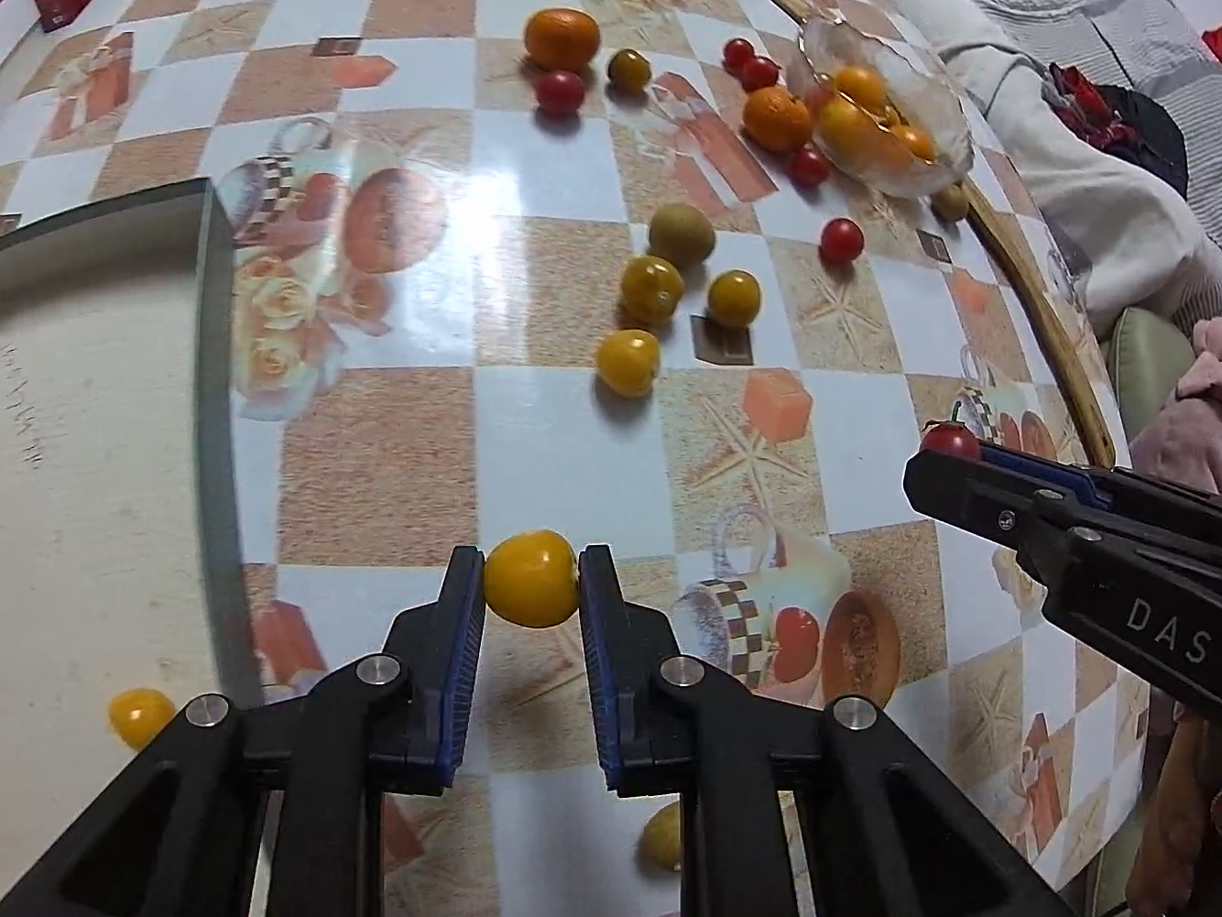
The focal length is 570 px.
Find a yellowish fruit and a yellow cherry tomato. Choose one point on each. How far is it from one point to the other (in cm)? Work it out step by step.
Yellowish fruit: at (660, 836), depth ≈ 13.1 cm
Yellow cherry tomato: at (532, 580), depth ≈ 11.3 cm
Offset in the image plane ≈ 9.9 cm
Depth offset = 13.1 - 11.3 = 1.8 cm
Straight-line distance = √(offset in the image plane² + depth offset²) = √(9.9² + 1.8²) = 10.1 cm
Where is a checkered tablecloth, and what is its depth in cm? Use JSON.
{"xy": [381, 470], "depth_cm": 17.5}
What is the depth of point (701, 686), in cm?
7.4
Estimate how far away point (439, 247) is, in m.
0.20
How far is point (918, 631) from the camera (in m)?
0.18
